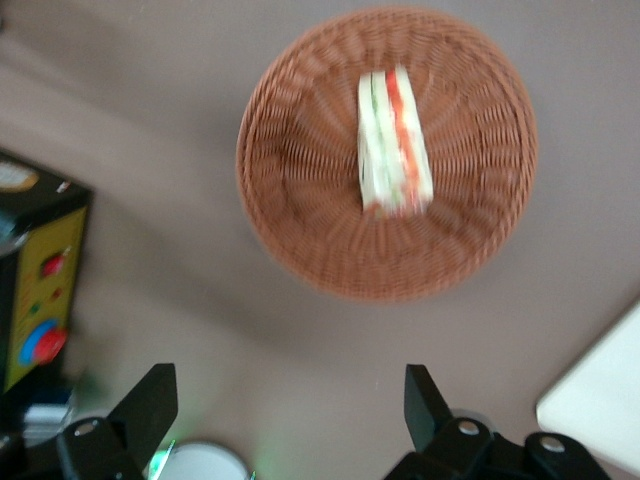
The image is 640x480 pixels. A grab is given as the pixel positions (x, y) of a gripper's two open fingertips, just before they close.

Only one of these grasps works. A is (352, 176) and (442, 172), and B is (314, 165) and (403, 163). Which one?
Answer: A

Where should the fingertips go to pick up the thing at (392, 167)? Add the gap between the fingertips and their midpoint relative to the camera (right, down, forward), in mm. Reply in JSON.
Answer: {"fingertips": [[348, 179], [446, 169]], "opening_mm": 85, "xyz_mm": [64, -62, 338]}

